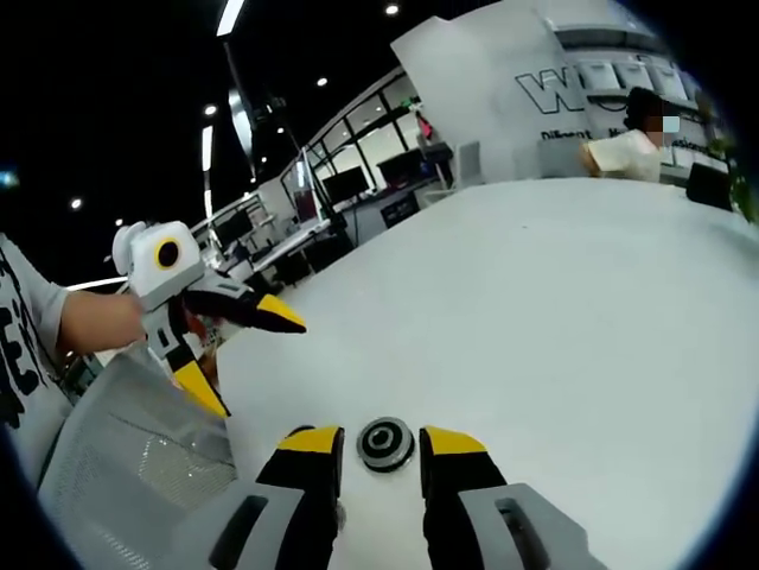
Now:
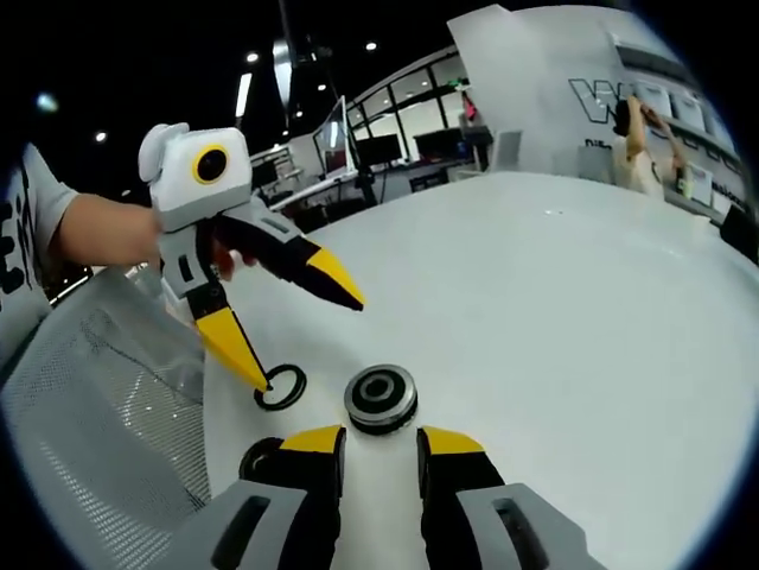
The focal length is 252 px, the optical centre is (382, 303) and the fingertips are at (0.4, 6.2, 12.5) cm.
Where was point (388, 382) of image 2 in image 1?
[389, 433]
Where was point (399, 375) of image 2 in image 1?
[396, 425]
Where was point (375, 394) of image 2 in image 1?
[380, 443]
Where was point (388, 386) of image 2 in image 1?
[389, 435]
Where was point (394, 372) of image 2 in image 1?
[393, 423]
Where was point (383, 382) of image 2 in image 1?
[385, 433]
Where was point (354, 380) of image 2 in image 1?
[362, 432]
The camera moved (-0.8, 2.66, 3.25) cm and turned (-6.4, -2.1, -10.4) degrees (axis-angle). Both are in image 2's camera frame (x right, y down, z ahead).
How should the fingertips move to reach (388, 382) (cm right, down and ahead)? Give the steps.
Same point in image 1: (389, 433)
Lens distortion: too large to triangulate
Depth ≈ 13.6 cm
Right of the camera ≈ 0.4 cm
Down from the camera ≈ 4.4 cm
From the fingertips = (right, down, depth) - fingertips = (0.4, 4.4, 13.6) - (0.4, 6.2, 12.5) = (0.0, -1.8, 1.1) cm
Between the fingers? maybe
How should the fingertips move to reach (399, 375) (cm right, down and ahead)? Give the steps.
Same point in image 1: (396, 425)
Lens distortion: too large to triangulate
Depth ≈ 13.9 cm
Right of the camera = (x - centre x) × depth / focal length = (399 - 382) × 13.9 / 252 = 0.9 cm
Down from the camera = (y - centre y) × depth / focal length = (375 - 303) × 13.9 / 252 = 4.0 cm
From the fingertips = (right, down, depth) - fingertips = (0.9, 4.0, 13.9) - (0.4, 6.2, 12.5) = (0.5, -2.2, 1.4) cm
Between the fingers? no
